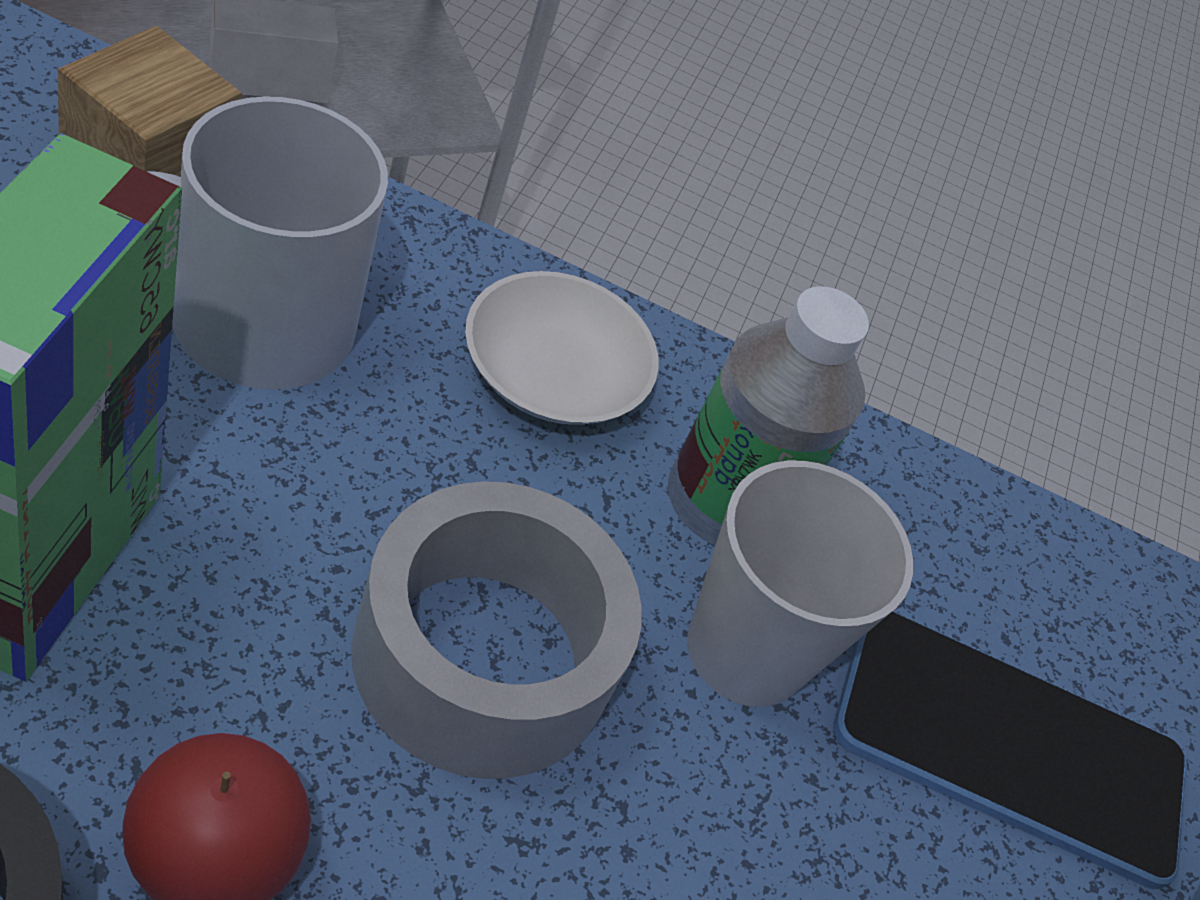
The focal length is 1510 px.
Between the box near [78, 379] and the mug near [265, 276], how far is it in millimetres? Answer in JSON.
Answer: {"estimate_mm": 146}
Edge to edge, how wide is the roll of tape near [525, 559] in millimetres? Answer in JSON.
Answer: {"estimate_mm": 100}
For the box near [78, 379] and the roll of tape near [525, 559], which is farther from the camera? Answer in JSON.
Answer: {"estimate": "roll of tape"}
